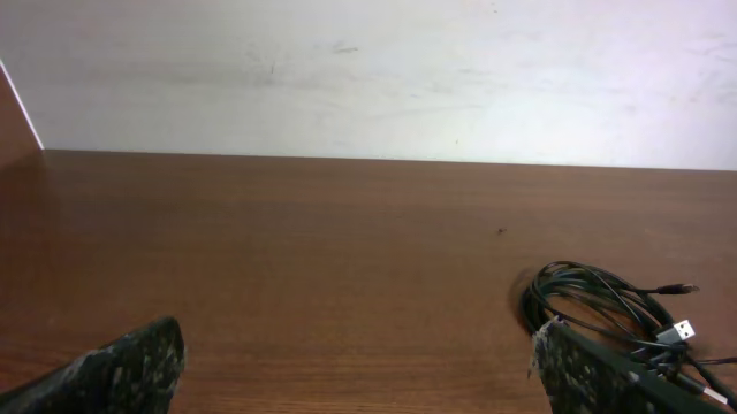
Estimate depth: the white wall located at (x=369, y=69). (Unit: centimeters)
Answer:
56.2 cm
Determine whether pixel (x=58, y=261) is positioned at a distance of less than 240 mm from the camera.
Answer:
Nope
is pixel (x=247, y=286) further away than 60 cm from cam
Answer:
Nope
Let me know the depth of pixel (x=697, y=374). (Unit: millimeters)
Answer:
284 mm
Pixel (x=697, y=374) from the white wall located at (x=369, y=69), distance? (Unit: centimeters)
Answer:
50.3 cm
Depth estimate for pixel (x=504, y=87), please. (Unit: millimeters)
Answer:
569 mm
